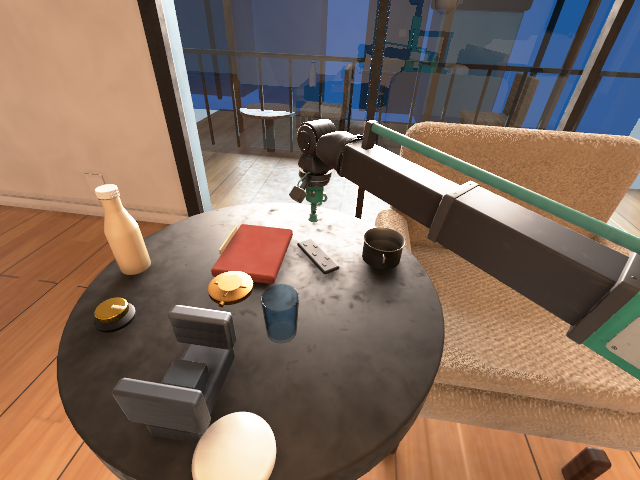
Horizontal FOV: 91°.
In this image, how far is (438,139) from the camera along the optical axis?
109.6 cm

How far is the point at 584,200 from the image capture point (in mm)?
1131

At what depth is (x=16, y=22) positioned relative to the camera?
1799 mm

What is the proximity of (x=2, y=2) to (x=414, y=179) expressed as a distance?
8.516ft

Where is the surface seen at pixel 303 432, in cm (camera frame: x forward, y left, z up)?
(49.8, 2.6, -30.3)

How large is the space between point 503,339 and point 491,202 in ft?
2.344

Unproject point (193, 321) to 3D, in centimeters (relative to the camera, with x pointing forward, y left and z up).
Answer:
(51.5, 20.6, -13.3)

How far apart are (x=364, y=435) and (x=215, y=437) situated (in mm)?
229

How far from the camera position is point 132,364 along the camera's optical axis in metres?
0.583

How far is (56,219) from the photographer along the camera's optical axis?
2436mm

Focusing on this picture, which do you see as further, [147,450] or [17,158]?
[17,158]

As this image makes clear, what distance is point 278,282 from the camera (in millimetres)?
776

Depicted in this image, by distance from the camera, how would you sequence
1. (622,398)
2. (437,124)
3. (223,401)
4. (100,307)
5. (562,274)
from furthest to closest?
1. (437,124)
2. (622,398)
3. (100,307)
4. (223,401)
5. (562,274)

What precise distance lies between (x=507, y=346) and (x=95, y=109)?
255.0 centimetres

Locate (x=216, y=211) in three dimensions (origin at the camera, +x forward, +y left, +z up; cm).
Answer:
(104.5, 34.2, 9.4)

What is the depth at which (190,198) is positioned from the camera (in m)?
2.259

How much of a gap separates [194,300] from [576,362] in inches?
41.63

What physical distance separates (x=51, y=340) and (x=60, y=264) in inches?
26.04

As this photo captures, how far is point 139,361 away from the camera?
23.17 inches

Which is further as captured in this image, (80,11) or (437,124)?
(80,11)

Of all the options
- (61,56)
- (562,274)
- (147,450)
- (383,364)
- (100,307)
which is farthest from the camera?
(61,56)

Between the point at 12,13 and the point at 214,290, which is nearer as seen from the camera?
the point at 214,290

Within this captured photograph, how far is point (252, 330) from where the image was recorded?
655 millimetres
